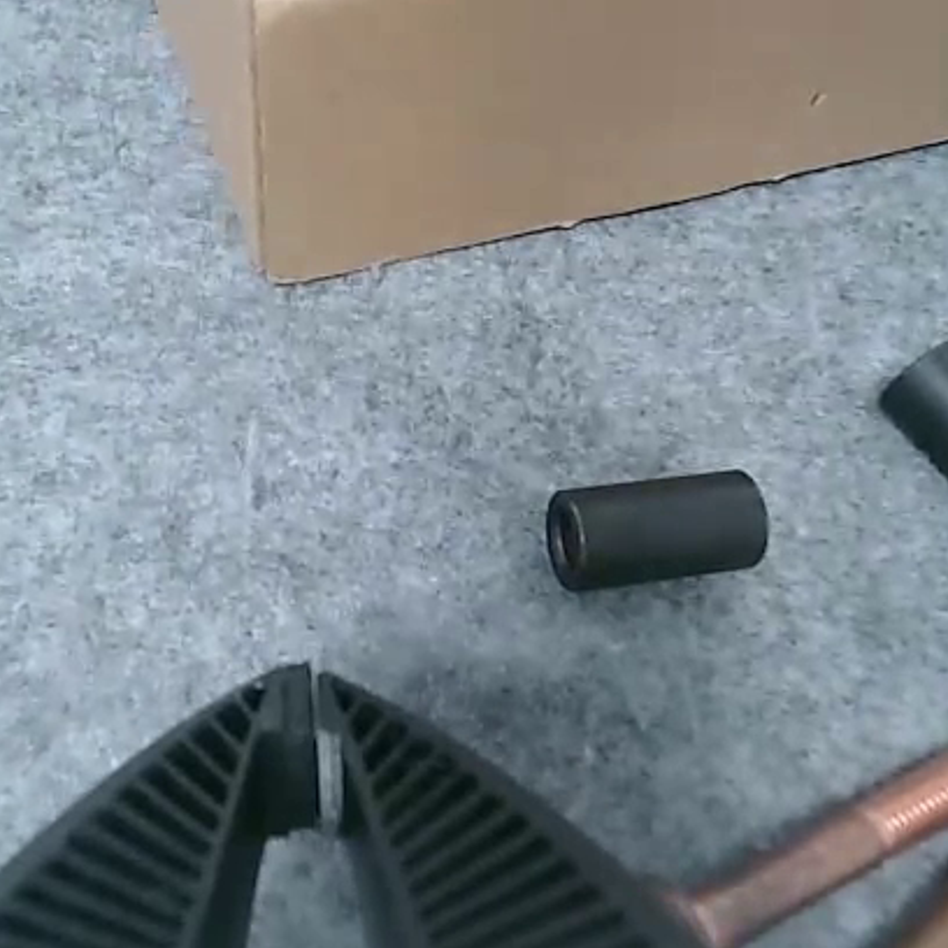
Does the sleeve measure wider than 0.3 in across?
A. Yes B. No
A
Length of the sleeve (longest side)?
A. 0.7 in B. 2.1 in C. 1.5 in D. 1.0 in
C
